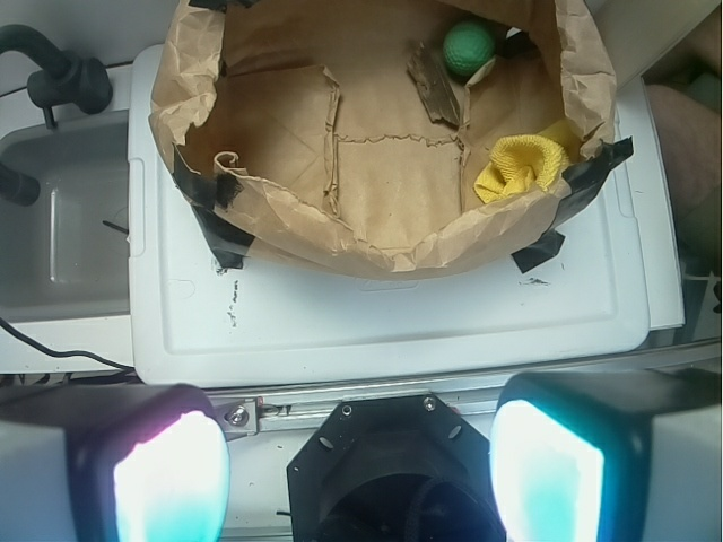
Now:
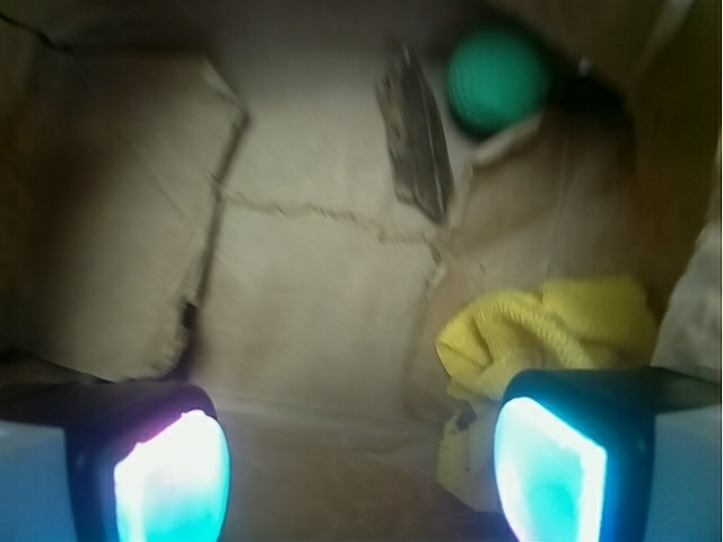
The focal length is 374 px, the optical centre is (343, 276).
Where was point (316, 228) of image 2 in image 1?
[391, 146]
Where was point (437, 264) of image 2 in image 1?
[463, 150]
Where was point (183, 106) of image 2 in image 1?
[304, 95]
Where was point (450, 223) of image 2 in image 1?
[464, 123]
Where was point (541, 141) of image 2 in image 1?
[499, 75]
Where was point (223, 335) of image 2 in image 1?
[352, 215]
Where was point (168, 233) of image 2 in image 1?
[310, 162]
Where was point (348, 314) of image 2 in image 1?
[420, 189]
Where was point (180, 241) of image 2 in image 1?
[318, 165]
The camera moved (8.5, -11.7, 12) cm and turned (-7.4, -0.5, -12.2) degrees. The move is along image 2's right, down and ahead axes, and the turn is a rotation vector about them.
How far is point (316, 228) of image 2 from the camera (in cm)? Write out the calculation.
In image 1: (391, 146)
Lens distortion: small
With the camera's turn undone = (391, 146) rotated by (7.4, 0.5, 12.2) degrees = (430, 104)
Shift in y = 104 − 228 = -124 px
Pixels from centre = 104 − 276 = -172 px
Depth = (focal length × move down − pixels from centre × move ahead) ÷ shift = (374 × (-11.7) − (-172) × 12) ÷ (-124) = (-4375.8 − (-2064)) ÷ (-124) = -2311.8 ÷ (-124) = 18.6 cm
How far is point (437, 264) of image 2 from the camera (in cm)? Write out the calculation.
In image 1: (463, 150)
Lens distortion: small
With the camera's turn undone = (463, 150) rotated by (7.4, 0.5, 12.2) degrees = (503, 124)
Shift in y = 124 − 264 = -140 px
Pixels from centre = 124 − 276 = -152 px
Depth = (focal length × move down − pixels from centre × move ahead) ÷ shift = (374 × (-11.7) − (-152) × 12) ÷ (-140) = (-4375.8 − (-1824)) ÷ (-140) = -2551.8 ÷ (-140) = 18.2 cm
